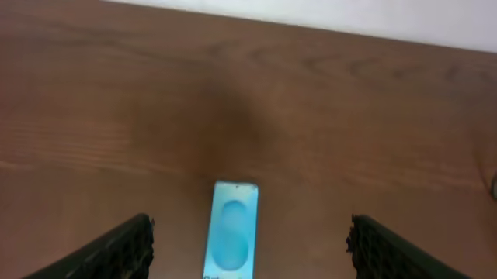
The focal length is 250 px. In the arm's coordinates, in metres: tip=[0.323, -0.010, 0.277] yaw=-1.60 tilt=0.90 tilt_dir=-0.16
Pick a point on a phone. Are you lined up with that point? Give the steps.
Phone: at (230, 253)
Spot straight below the gripper: (216, 247)
Gap right in the image ~ 0.019 m
Gap up in the image ~ -0.007 m
Image right, in the arm's axes = (cos(yaw), sin(yaw)) = (cos(-1.60), sin(-1.60)) = (-0.029, -1.000)
Image up, in the arm's axes = (-sin(yaw), cos(yaw)) = (1.000, -0.029)
Move = gap right * image right + gap up * image up = 0.019 * (-0.029, -1.000) + (-0.007) * (1.000, -0.029) = (-0.008, -0.019) m
New position = tip + move = (0.323, -0.010) + (-0.008, -0.019) = (0.315, -0.029) m
Length of the move = sqrt((-0.008)**2 + (-0.019)**2) = 0.021 m
Lined up (within 0.02 m)? 0.021 >= 0.02, so no
